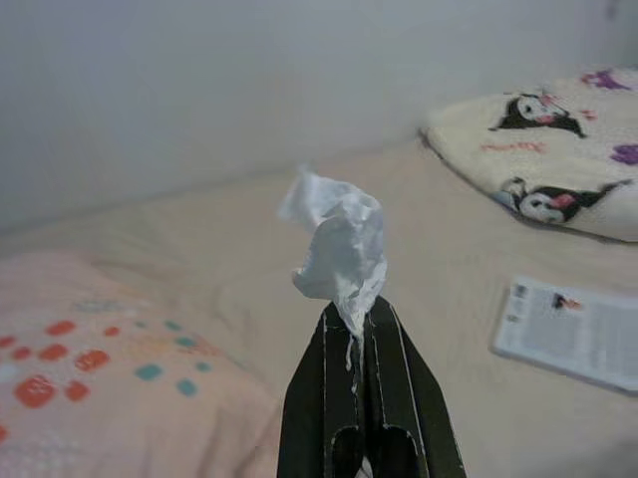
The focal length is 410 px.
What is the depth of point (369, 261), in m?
0.09
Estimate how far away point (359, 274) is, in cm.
9.2
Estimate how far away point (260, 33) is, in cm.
88.2
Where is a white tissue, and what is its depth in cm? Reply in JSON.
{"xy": [344, 268], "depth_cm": 9.3}
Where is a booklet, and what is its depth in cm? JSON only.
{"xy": [576, 333], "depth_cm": 55.1}
